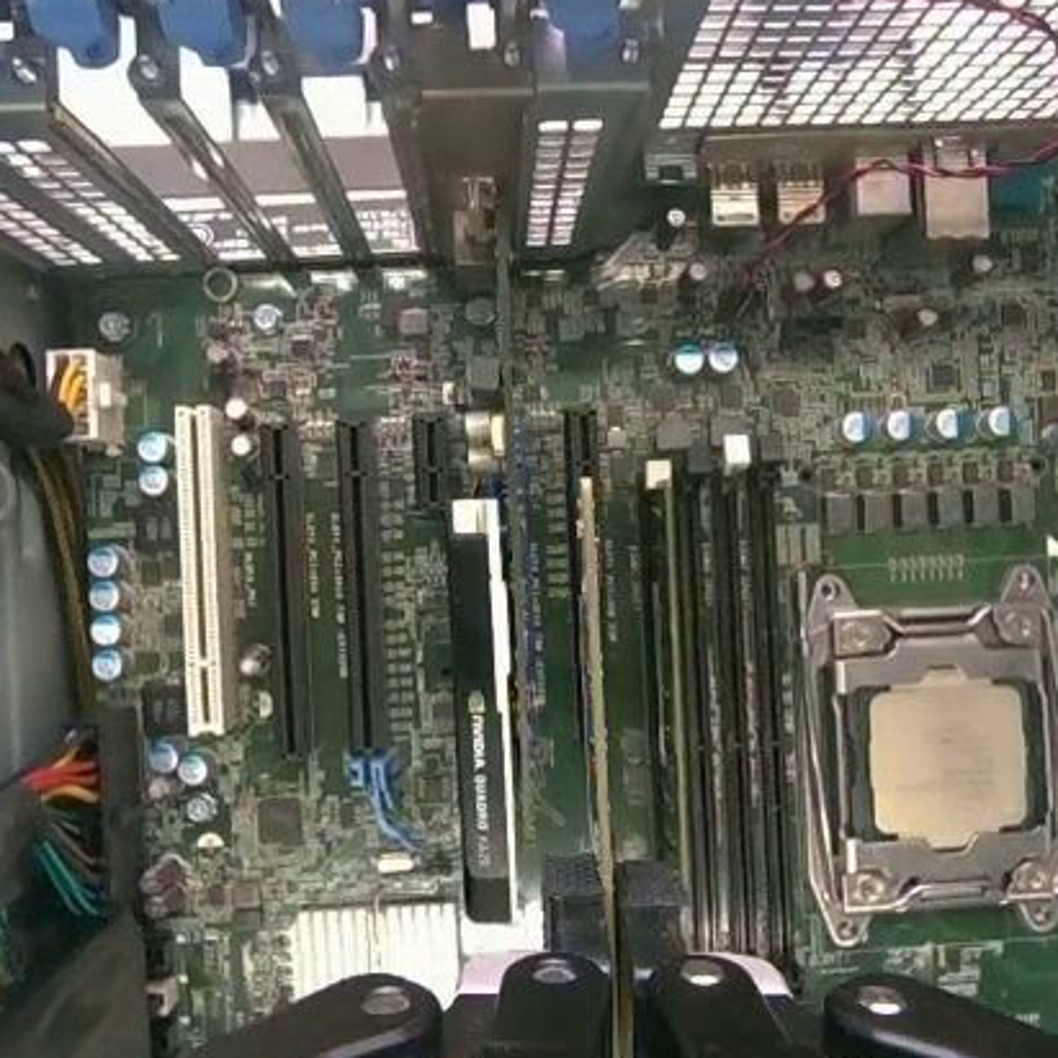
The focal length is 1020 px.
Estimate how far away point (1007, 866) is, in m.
0.278
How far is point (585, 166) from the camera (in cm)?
21.1
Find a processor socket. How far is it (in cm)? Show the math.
Position in the image: (938, 770)
Edge pixels: (931, 609), (951, 907)
Span in the image = √((951 - 931)² + (907 - 609)²) = 299 px
True span ≈ 8.2 cm
Depth = focal length · true span / span in the image = 1020 · 8.2 / 299 = 28.0 cm
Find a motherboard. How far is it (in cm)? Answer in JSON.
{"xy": [675, 549], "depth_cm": 28.0}
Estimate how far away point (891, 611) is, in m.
0.280
